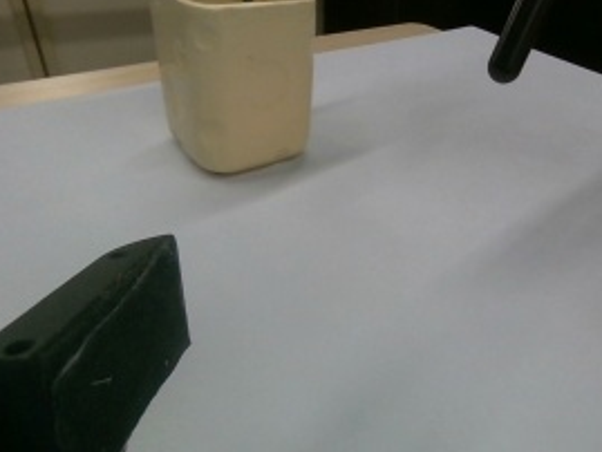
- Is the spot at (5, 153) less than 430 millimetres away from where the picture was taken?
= yes
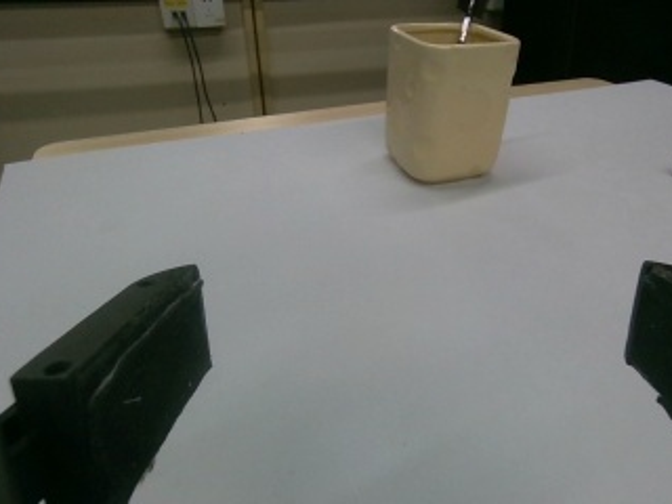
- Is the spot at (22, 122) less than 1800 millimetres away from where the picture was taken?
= yes
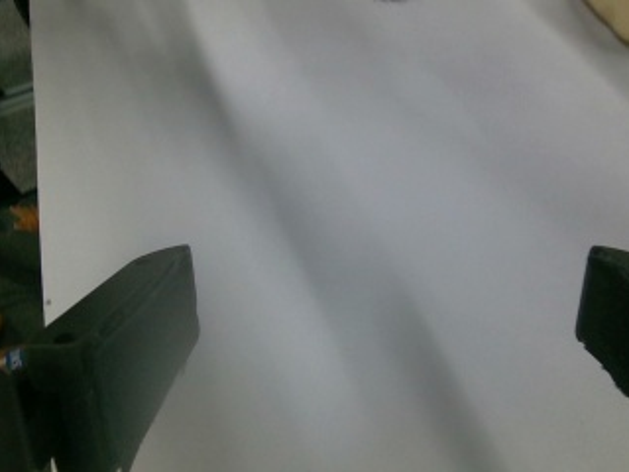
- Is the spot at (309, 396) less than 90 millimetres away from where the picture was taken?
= no
